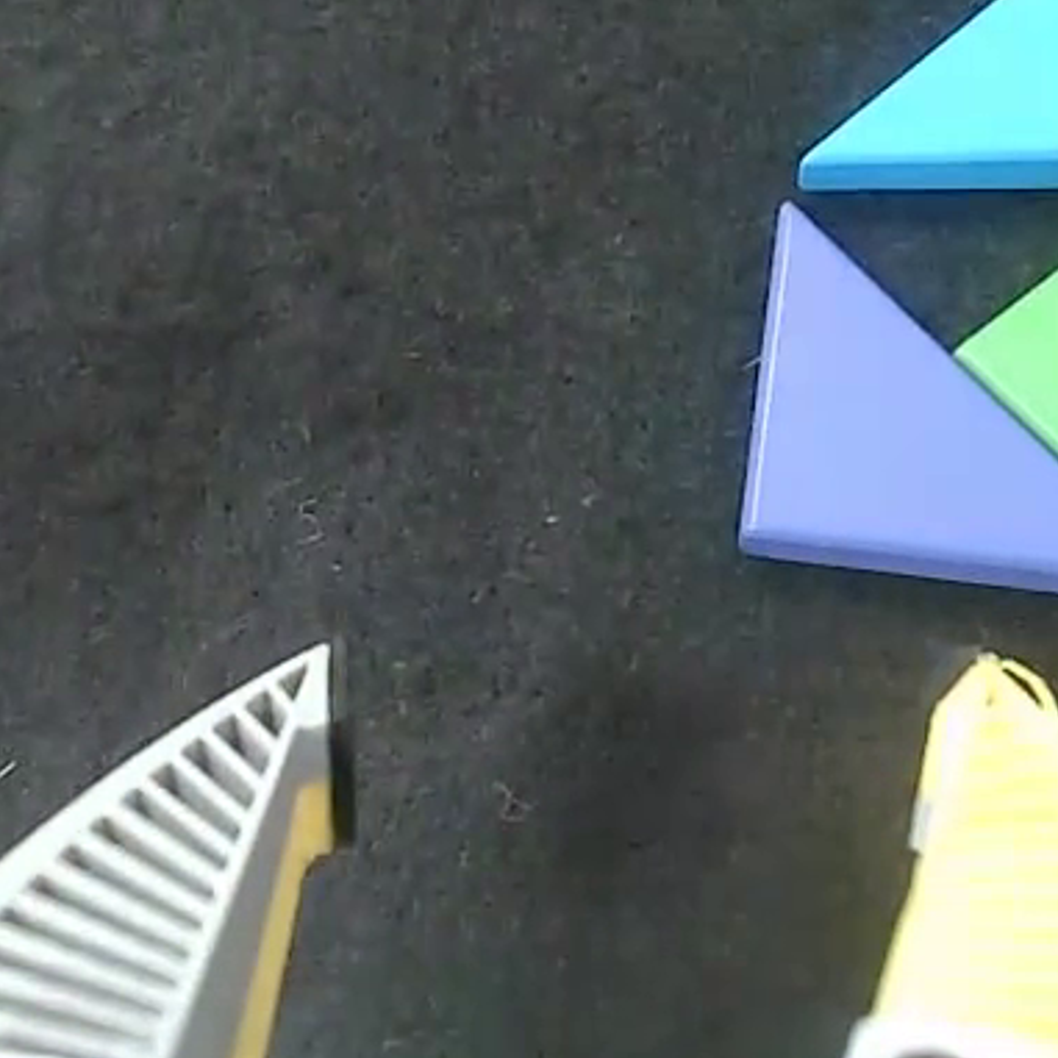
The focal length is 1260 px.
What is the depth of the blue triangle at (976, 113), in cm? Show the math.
True size: about 2.3 cm
Edges: (929, 55), (1039, 190)
Size in pixels = sqrt((1039 - 929)^2 + (190 - 55)^2) = 174 px
Depth = focal length * true size / size in pixels = 1260 * 2.3 / 174 = 16.7 cm
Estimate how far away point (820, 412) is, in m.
0.151
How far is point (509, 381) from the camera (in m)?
0.172
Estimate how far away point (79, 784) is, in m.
0.165
